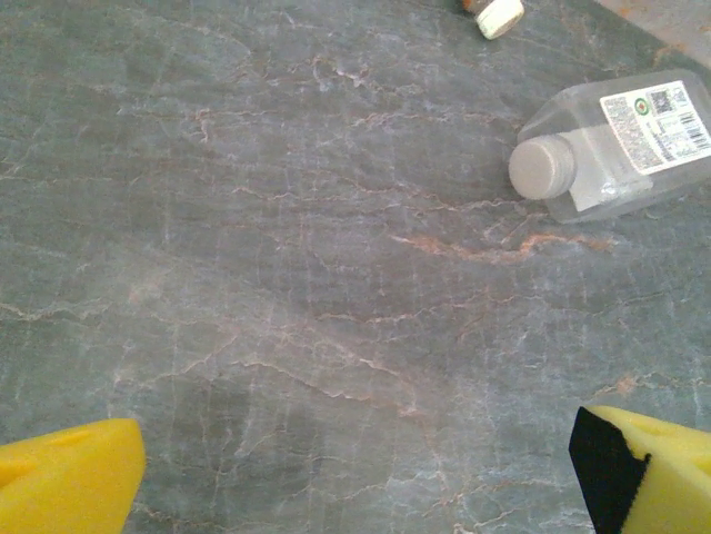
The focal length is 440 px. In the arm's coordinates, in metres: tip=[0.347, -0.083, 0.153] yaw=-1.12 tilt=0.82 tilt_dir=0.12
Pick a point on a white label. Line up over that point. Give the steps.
White label: pixel (660, 130)
Where the gripper would land: (269, 418)
Gap right in the picture: about 0.249 m
Gap up in the picture: about 0.184 m
Picture right, in the arm's axes = (cos(yaw), sin(yaw)) = (cos(-1.12), sin(-1.12)) = (0.436, -0.900)
Picture up, in the arm's axes = (-sin(yaw), cos(yaw)) = (0.900, 0.436)
Move = gap right * picture right + gap up * picture up = 0.249 * (0.436, -0.900) + 0.184 * (0.900, 0.436) = (0.274, -0.144) m
Target = tip + move = (0.347, -0.083) + (0.274, -0.144) = (0.621, -0.227) m
Length of the move = sqrt(0.274^2 + (-0.144)^2) = 0.310 m
Lined up before moving (within 0.02 m)? 0.310 >= 0.02, so no
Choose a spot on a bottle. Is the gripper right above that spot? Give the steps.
Bottle: pixel (613, 147)
Where the gripper would land: (269, 418)
Gap right in the picture: about 0.202 m
Gap up in the picture: about 0.161 m
Picture right, in the arm's axes = (cos(yaw), sin(yaw)) = (cos(-1.12), sin(-1.12)) = (0.436, -0.900)
Picture up, in the arm's axes = (-sin(yaw), cos(yaw)) = (0.900, 0.436)
Move = gap right * picture right + gap up * picture up = 0.202 * (0.436, -0.900) + 0.161 * (0.900, 0.436) = (0.233, -0.112) m
Target = tip + move = (0.347, -0.083) + (0.233, -0.112) = (0.580, -0.195) m
Length of the move = sqrt(0.233^2 + (-0.112)^2) = 0.259 m
Lined up (within 0.02 m)? 0.259 >= 0.02, so no
